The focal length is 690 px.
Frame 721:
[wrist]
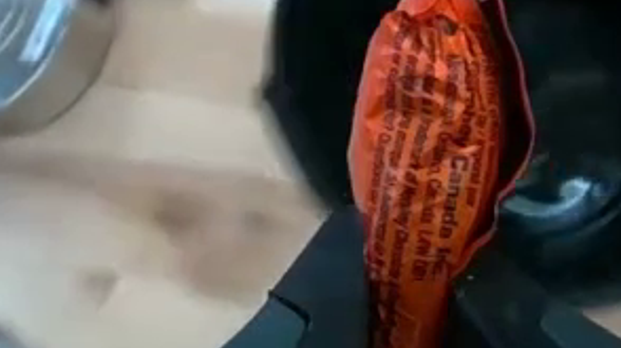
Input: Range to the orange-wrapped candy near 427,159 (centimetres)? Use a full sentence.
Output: Looking through the camera, the orange-wrapped candy near 427,159 is about 8.0 cm away.
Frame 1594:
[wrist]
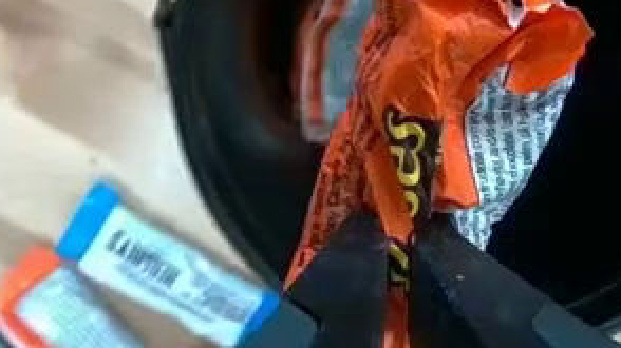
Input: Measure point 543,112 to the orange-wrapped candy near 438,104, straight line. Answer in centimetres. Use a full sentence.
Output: The direct distance between point 543,112 and the orange-wrapped candy near 438,104 works out to 1.9 cm.
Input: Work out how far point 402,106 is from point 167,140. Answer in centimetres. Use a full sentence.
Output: Between point 402,106 and point 167,140, the distance is 19.4 cm.
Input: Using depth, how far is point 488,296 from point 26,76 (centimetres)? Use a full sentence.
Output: Point 488,296 and point 26,76 are 24.8 cm apart.
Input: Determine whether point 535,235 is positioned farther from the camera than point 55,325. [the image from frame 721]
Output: No
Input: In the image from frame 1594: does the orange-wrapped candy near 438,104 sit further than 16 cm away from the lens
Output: No
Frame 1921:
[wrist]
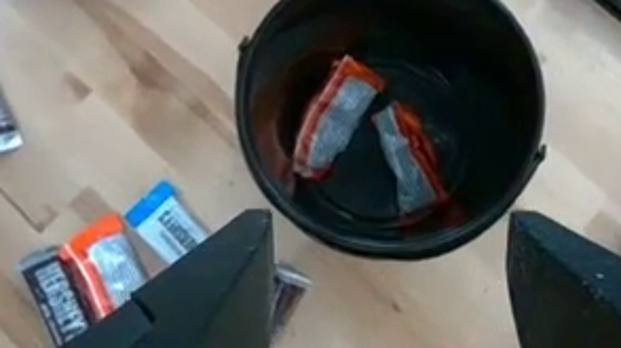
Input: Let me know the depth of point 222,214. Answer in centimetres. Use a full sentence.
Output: The photo places point 222,214 at a depth of 44.4 cm.
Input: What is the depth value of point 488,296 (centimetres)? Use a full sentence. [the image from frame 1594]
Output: Measured from the camera, point 488,296 is 7.6 cm away.
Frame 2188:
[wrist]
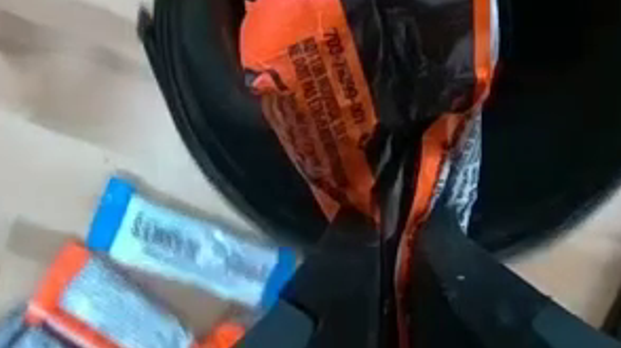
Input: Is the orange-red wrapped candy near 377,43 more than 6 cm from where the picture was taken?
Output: Yes
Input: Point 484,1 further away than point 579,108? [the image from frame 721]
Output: No
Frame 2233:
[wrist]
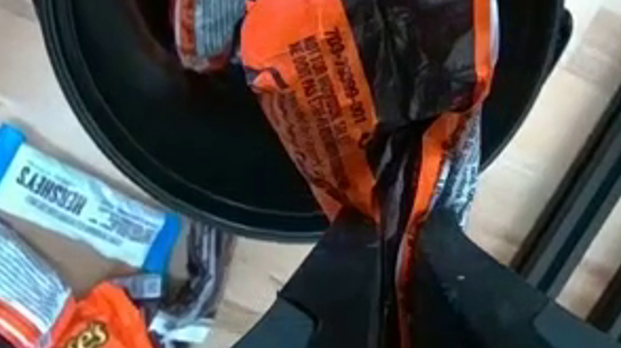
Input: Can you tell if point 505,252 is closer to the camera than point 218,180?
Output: No
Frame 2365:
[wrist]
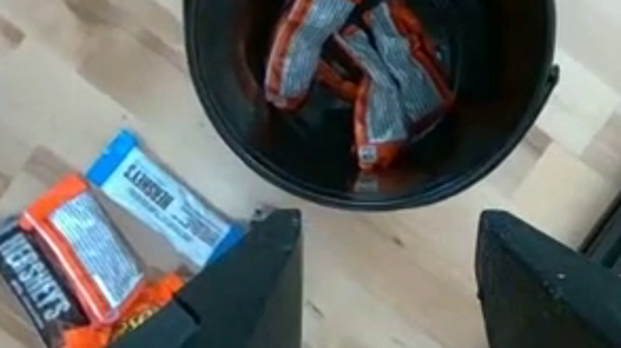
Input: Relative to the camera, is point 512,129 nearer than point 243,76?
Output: Yes
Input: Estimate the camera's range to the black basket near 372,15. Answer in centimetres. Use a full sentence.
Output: The photo places the black basket near 372,15 at a depth of 36.8 cm.
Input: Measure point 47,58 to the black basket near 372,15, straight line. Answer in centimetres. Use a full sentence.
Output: Measured in 3D, the distance from point 47,58 to the black basket near 372,15 is 18.8 cm.
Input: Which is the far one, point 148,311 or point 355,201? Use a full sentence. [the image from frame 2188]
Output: Of the two, point 148,311 and point 355,201, the farther is point 148,311.
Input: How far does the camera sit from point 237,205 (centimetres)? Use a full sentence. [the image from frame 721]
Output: Looking through the camera, point 237,205 is about 32.1 cm away.
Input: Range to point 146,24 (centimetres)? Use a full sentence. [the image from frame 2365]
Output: Seen from the camera, point 146,24 lies at a depth of 39.4 cm.
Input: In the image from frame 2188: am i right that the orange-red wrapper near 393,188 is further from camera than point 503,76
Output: No
